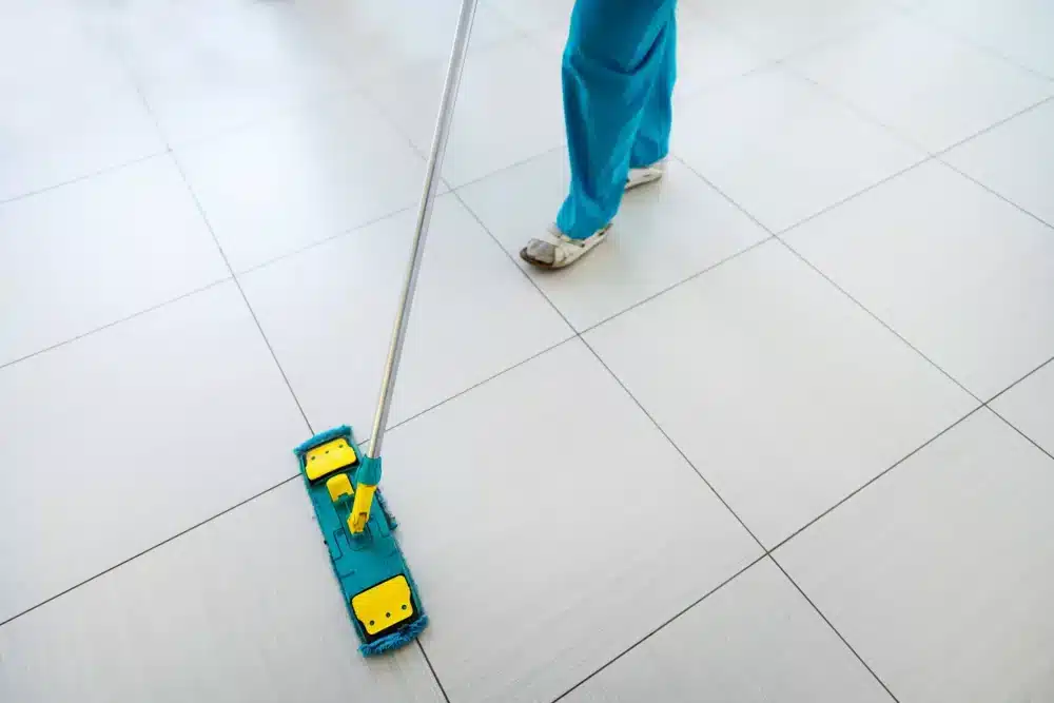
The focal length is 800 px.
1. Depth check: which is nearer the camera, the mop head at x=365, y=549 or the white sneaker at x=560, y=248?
the mop head
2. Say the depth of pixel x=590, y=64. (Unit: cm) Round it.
roughly 143 centimetres
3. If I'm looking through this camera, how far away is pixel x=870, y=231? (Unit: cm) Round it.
roughly 184 centimetres
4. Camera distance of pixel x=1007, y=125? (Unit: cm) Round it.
roughly 209 centimetres
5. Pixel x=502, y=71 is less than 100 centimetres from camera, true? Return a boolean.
false
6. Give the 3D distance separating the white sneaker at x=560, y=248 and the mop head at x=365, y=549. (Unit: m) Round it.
roughly 0.76 metres
